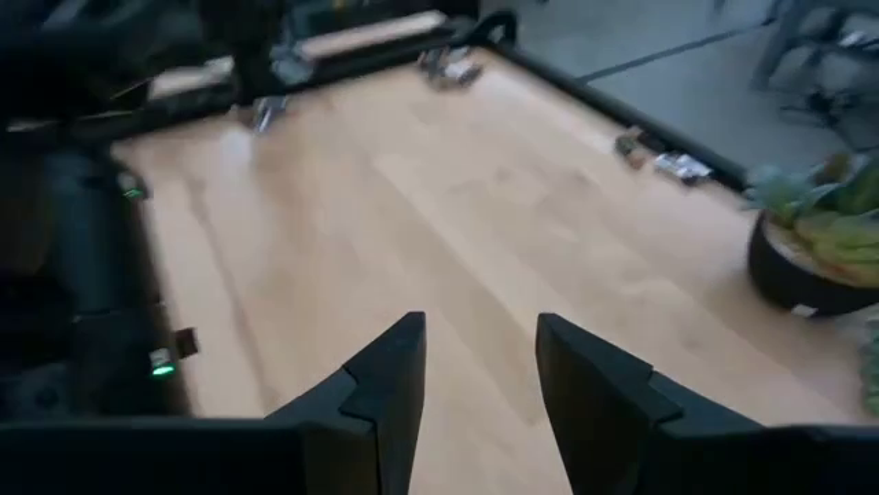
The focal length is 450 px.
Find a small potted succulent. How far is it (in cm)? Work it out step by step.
Pixel: (813, 249)
Edges: (812, 171), (812, 315)
Apparent size = 315 − 171 = 144 px
Physical size ≈ 11.0 cm
Distance = focal length × physical size ÷ apparent size = 450 × 11.0 ÷ 144 = 34.4 cm
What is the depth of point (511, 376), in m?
0.327
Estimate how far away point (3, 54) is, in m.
0.129
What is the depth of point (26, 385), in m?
0.115
